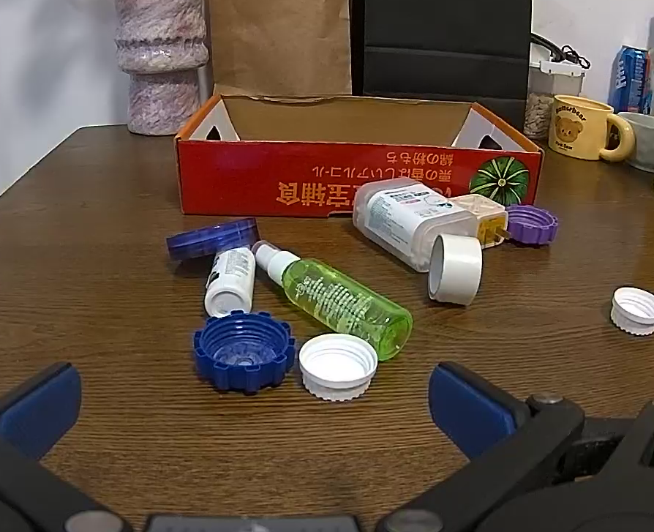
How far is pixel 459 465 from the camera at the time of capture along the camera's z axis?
0.781 feet

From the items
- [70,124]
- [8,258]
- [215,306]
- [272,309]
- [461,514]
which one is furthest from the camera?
[70,124]

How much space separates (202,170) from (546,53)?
593 mm

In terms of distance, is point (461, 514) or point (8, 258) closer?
point (461, 514)

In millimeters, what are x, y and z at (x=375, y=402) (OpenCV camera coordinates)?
(26, 71, 276)

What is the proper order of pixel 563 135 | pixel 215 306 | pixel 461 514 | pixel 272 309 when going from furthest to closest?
pixel 563 135 > pixel 272 309 > pixel 215 306 > pixel 461 514

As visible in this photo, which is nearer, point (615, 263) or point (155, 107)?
point (615, 263)

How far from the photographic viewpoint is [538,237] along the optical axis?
43.9 centimetres

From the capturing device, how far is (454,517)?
0.07 meters

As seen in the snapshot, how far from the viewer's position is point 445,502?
0.227 ft

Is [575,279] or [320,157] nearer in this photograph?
[575,279]

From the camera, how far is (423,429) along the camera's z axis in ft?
0.85

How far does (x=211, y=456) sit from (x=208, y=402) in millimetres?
38

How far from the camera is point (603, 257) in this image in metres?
0.44

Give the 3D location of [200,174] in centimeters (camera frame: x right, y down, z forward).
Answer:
(-10.8, -7.9, 45.9)

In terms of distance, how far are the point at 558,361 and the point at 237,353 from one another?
7.52 inches

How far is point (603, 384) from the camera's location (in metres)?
0.29

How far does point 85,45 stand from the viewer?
2.471 feet

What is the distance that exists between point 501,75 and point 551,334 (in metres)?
0.52

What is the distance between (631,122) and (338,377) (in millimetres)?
642

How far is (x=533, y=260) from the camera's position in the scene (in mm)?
429

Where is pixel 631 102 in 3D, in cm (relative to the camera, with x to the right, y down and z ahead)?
(55.6, -27.9, 83.9)

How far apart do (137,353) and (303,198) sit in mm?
223
